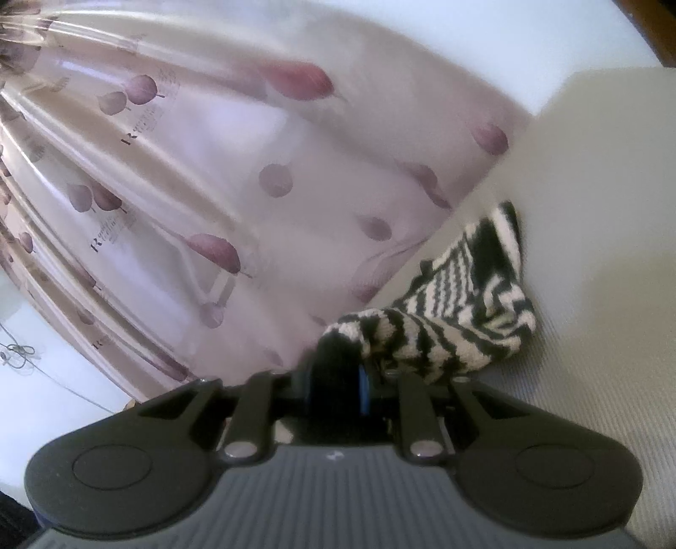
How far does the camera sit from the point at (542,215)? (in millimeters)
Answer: about 295 millimeters
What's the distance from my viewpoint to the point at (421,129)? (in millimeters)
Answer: about 501 millimeters
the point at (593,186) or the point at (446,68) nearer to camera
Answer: the point at (593,186)
